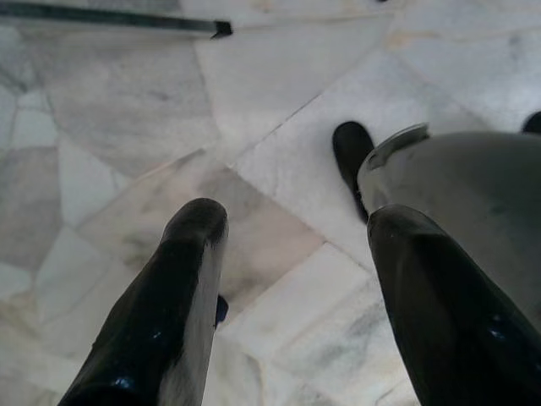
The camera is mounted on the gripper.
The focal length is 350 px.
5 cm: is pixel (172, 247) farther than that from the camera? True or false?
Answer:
True.
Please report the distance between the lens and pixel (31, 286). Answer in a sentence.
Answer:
Seen from the camera, pixel (31, 286) lies at a depth of 77.9 cm.
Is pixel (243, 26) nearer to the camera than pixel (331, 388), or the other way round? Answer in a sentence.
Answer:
Of pixel (331, 388) and pixel (243, 26), the one in front from the camera's view is pixel (243, 26).
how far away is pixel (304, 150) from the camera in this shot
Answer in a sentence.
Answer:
Measured from the camera, pixel (304, 150) is 62.1 cm away.
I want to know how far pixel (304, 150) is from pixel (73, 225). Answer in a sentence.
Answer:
The Euclidean distance from pixel (304, 150) to pixel (73, 225) measures 50.7 cm.
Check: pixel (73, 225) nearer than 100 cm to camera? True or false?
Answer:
True.
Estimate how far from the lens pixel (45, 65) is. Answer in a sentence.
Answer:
The photo places pixel (45, 65) at a depth of 64.6 cm.
